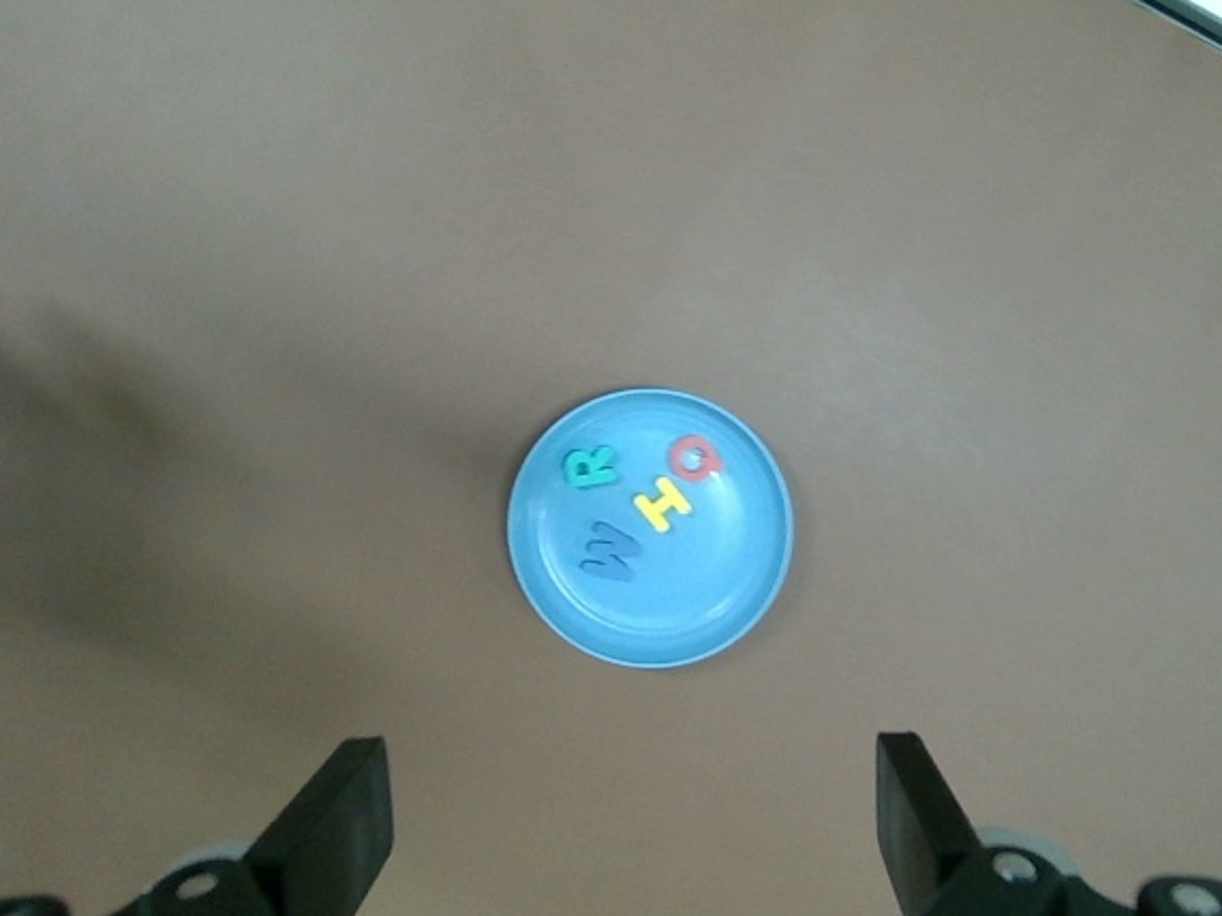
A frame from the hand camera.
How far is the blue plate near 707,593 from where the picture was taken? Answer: 597 millimetres
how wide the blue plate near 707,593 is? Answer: 198 millimetres
